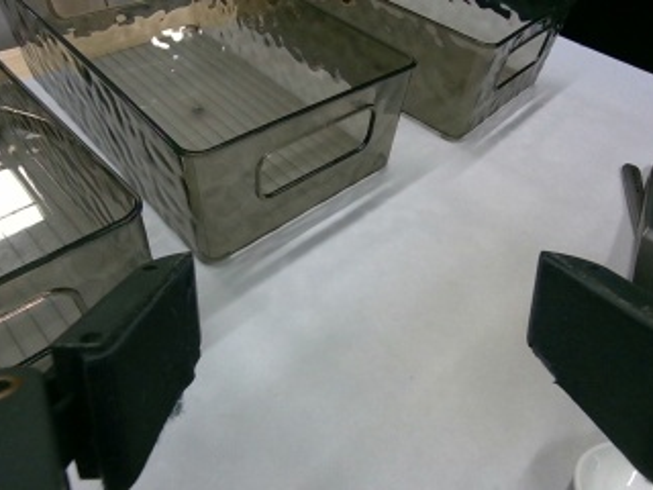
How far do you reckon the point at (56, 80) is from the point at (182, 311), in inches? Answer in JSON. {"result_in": 11.2}
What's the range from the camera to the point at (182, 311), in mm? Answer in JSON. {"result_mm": 87}
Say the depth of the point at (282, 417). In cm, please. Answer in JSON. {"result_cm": 19.2}
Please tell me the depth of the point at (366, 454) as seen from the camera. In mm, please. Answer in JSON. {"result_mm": 186}
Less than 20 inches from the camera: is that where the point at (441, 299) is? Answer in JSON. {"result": true}
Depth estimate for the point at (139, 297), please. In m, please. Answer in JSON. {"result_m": 0.076}
